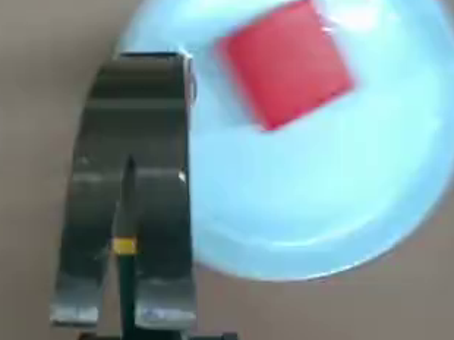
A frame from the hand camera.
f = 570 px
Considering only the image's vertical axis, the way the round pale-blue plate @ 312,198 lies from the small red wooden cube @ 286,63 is down.
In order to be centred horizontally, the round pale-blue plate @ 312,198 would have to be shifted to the left.
